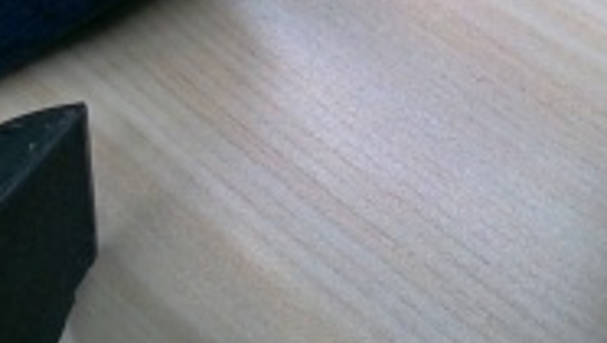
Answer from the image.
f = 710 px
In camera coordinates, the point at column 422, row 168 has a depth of 0.11 meters.
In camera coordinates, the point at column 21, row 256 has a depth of 0.07 meters.
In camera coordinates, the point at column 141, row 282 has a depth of 0.11 meters.
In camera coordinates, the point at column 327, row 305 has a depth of 0.10 meters.
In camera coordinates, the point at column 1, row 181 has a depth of 0.07 meters.
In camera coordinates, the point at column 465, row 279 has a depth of 0.10 meters.
